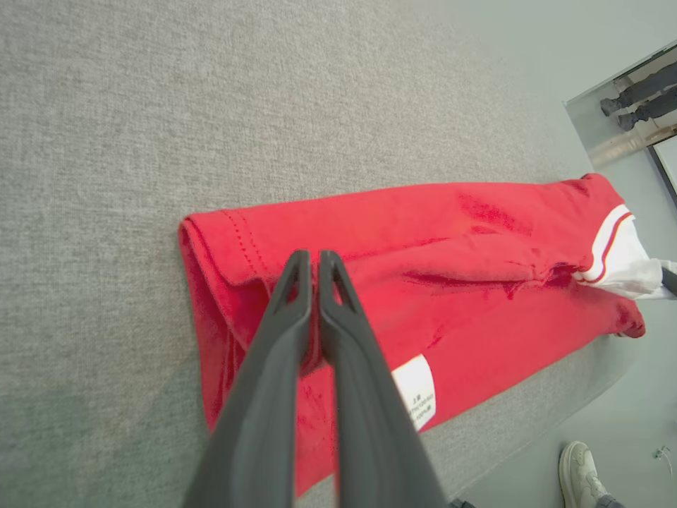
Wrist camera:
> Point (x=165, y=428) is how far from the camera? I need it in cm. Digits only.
11
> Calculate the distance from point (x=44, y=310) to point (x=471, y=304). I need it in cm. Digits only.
21
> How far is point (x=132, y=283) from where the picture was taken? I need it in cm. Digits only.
11
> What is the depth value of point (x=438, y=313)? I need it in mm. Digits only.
197
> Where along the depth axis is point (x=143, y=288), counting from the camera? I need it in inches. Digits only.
4
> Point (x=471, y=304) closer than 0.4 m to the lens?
yes
